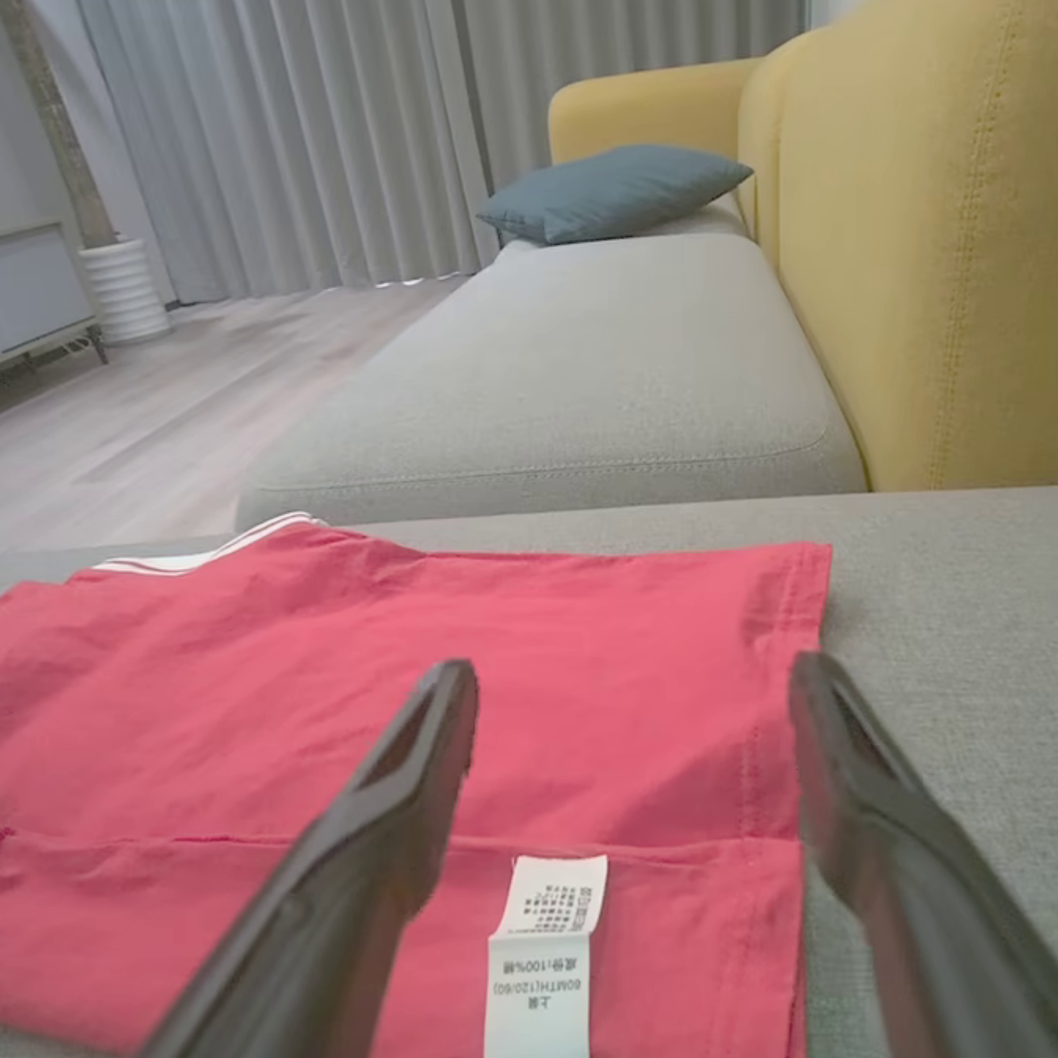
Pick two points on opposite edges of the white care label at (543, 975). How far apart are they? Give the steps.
Real span ≈ 2.6 cm
Edge pixels: (487, 972), (589, 979)
Span in pixels = sqrt((589 - 487)^2 + (979 - 972)^2) = 102 px
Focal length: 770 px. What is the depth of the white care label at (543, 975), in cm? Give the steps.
Distance = focal length * real span / span in pixels = 770 * 2.6 / 102 = 19.6 cm
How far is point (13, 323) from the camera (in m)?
2.42
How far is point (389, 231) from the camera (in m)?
3.54
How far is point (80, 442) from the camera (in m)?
2.01
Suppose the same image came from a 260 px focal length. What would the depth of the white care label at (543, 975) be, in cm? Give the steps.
Distance = focal length * real span / span in pixels = 260 * 2.6 / 102 = 6.6 cm
